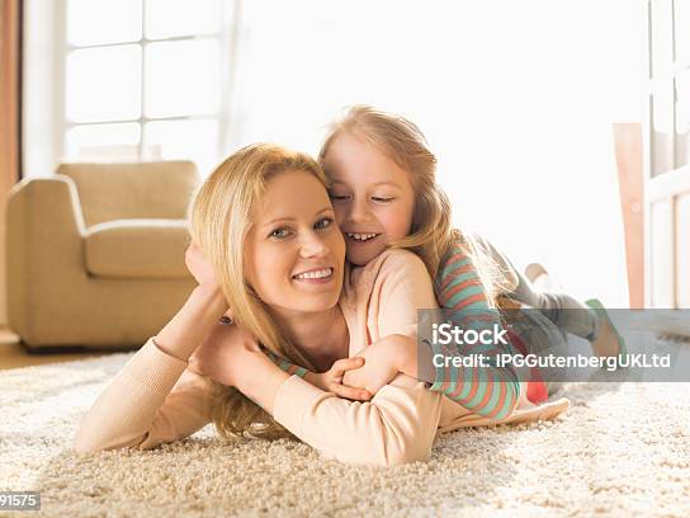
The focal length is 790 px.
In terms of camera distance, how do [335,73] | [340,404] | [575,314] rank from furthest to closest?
[335,73], [575,314], [340,404]

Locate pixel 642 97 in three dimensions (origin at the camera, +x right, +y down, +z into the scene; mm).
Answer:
(1299, -706, 3451)

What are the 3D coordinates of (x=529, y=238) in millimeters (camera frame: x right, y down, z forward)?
(851, -96, 3646)

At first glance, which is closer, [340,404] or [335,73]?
[340,404]

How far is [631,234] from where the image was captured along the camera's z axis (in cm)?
418

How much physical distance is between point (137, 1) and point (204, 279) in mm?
3892

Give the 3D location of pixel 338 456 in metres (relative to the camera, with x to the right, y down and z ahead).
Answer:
(-0.01, 0.27, 1.07)

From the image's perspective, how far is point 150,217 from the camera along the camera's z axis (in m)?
3.72

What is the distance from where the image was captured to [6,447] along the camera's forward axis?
125 cm

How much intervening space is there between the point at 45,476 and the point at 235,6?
3536 millimetres

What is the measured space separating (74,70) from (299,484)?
434cm

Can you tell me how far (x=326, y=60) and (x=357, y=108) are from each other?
8.85 ft

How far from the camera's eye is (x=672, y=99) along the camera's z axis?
124 inches

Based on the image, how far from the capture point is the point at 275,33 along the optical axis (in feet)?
13.4

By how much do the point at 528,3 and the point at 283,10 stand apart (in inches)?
49.0

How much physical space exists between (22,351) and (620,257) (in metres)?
2.55

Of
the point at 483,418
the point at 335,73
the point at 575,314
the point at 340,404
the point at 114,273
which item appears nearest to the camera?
the point at 340,404

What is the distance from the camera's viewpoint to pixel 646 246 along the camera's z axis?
343 centimetres

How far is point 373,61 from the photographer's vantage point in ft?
12.7

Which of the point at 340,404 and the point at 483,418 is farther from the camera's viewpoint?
the point at 483,418

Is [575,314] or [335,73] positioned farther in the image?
[335,73]

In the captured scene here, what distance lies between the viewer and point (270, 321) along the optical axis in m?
1.22

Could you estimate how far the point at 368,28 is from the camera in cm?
389
